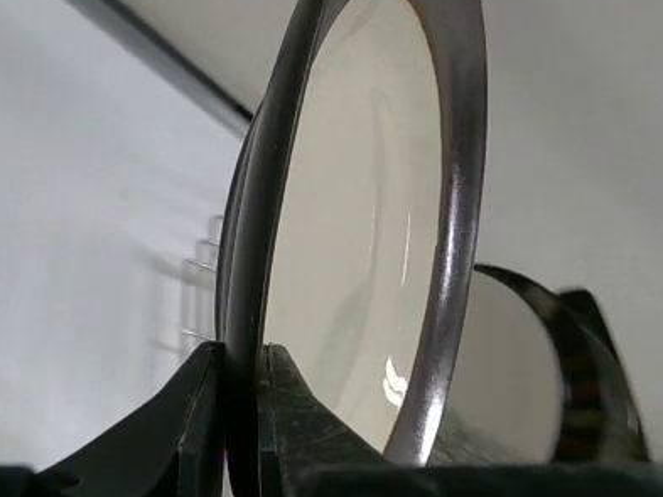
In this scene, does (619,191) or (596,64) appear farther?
(619,191)

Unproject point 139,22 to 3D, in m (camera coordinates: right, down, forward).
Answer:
(-0.183, -0.215, 0.622)

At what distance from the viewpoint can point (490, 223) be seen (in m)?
0.749

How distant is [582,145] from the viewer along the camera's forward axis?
66.9 centimetres

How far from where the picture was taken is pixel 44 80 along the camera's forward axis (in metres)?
0.513

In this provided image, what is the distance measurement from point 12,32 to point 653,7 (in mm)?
521

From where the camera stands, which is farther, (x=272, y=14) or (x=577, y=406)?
(x=272, y=14)

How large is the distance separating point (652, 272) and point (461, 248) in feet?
1.858

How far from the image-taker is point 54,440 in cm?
38.8

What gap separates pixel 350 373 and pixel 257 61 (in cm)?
46.3

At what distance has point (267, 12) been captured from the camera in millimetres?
606

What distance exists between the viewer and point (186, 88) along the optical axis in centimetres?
63.5

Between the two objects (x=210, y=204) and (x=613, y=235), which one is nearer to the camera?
(x=210, y=204)

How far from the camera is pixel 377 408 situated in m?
0.267

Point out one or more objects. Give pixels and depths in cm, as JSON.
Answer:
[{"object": "plate", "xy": [373, 206], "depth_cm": 23.6}]

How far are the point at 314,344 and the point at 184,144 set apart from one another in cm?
41.8

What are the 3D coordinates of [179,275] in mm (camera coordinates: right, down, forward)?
(-122, 22, 521)

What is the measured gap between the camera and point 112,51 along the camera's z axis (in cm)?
58.6
